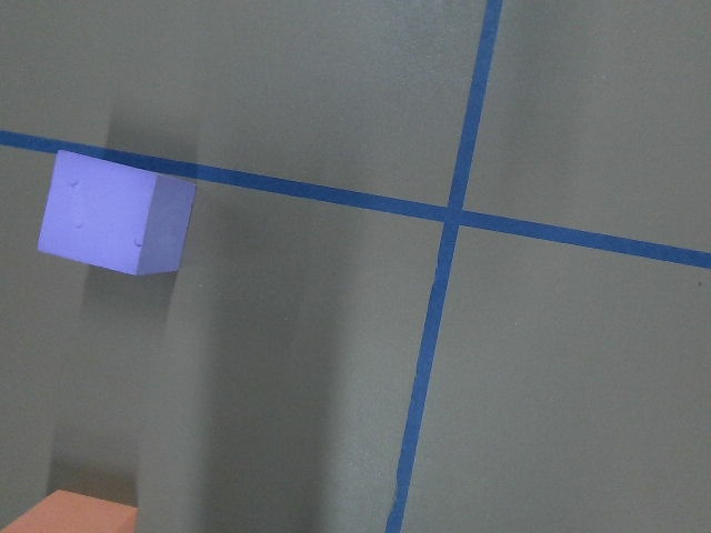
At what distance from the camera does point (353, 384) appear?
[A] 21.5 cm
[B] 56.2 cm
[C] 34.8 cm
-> C
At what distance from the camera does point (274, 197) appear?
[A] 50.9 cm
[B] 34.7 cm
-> B
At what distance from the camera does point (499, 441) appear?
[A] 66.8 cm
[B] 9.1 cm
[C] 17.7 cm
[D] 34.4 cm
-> D
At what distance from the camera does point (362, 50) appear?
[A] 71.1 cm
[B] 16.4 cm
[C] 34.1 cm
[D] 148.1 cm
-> C
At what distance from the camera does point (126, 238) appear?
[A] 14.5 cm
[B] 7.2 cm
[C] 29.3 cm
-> C
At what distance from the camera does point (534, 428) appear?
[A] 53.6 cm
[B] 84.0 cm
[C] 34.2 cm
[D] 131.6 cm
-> C
